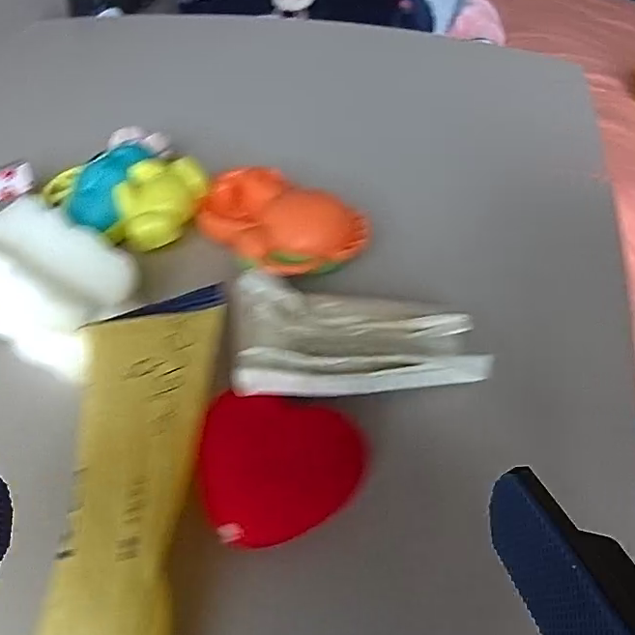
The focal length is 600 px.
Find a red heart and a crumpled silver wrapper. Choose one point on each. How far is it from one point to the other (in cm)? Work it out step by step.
Red heart: pixel (280, 472), depth: about 15.2 cm
Crumpled silver wrapper: pixel (348, 346), depth: about 17.7 cm
Difference across the image: about 3.8 cm
Depth difference = 17.7 - 15.2 = 2.5 cm
Straight-line distance = sqrt(difference across the image^2 + depth difference^2) = sqrt(3.8^2 + 2.5^2) = 4.5 cm
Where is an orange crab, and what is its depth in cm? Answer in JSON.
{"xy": [285, 220], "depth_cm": 21.1}
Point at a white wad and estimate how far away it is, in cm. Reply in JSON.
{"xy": [34, 283], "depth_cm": 19.6}
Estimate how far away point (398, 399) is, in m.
0.19
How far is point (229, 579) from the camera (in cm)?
15.2
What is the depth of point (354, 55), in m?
0.38
